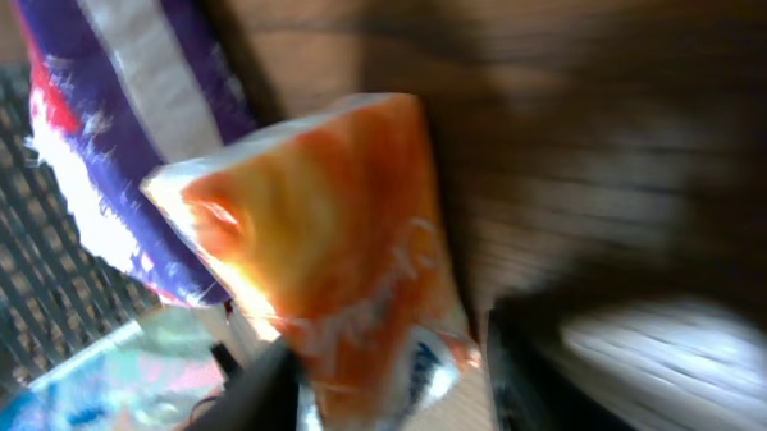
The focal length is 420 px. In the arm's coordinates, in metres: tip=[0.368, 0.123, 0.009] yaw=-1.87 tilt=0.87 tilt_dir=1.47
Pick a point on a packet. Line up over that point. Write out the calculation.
Packet: at (337, 252)
Spot straight below the gripper: (450, 303)
Error right in the image ≈ -0.004 m
Error up in the image ≈ 0.032 m
Image right, in the arm's axes = (cos(yaw), sin(yaw)) = (cos(-1.87), sin(-1.87)) = (-0.295, -0.956)
Image up, in the arm's axes = (-sin(yaw), cos(yaw)) = (0.956, -0.295)
Move = error right * image right + error up * image up = -0.004 * (-0.295, -0.956) + 0.032 * (0.956, -0.295) = (0.032, -0.006) m
Target = tip + move = (0.368, 0.123) + (0.032, -0.006) = (0.400, 0.117) m
Distance to move = sqrt(0.032^2 + (-0.006)^2) = 0.033 m
Lined up before moving (within 0.02 m)? 0.033 >= 0.02, so no
